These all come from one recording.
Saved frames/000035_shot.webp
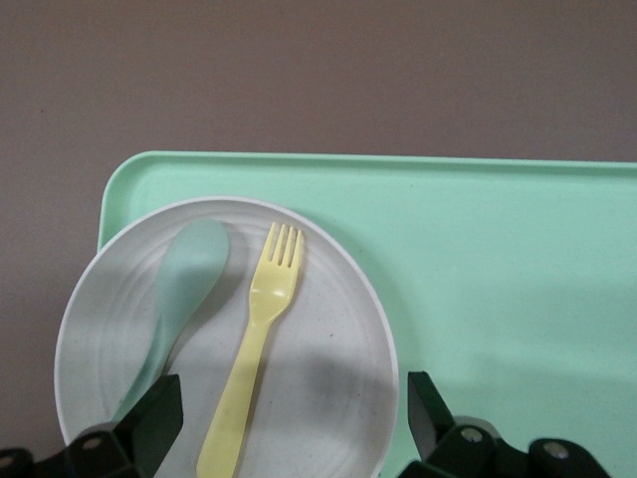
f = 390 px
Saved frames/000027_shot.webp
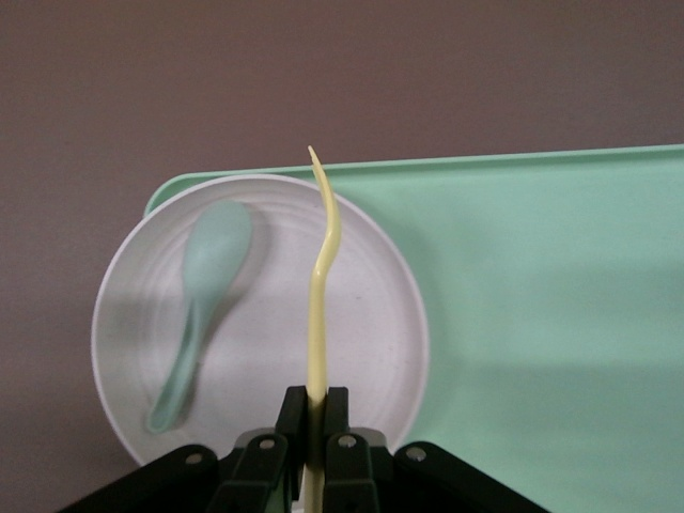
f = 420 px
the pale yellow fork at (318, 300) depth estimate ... 17 cm
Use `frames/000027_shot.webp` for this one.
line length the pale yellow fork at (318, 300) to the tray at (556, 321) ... 16 cm
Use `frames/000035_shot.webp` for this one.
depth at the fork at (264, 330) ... 22 cm
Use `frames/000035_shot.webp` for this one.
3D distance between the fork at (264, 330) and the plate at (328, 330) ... 4 cm
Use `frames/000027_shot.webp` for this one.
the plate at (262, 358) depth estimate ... 26 cm
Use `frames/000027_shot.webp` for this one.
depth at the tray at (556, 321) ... 24 cm
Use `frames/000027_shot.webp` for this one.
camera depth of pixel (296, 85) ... 27 cm
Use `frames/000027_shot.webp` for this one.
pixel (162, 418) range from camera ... 25 cm
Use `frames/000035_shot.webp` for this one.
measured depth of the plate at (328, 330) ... 22 cm
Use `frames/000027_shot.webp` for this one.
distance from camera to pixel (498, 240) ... 25 cm
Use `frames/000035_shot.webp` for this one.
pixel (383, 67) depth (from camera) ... 24 cm
